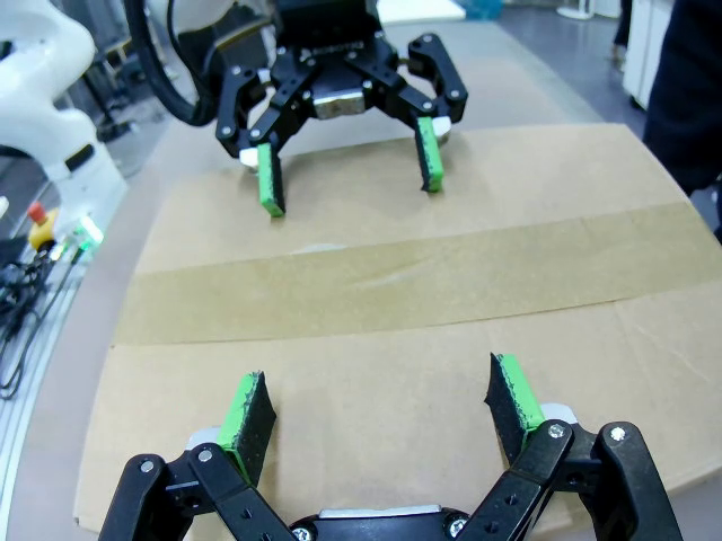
(1) Relative to the camera, is point (x=334, y=67) nearer than the tape at (x=384, y=283)? (Y/N)
Solution: N
(2) Can you measure the tape at (x=384, y=283) to point (x=334, y=67)? [inches] Write numbers in words.
Solution: six inches
(3) Point (x=317, y=260) nearer to the lens than point (x=455, y=26)? (Y/N)
Solution: Y
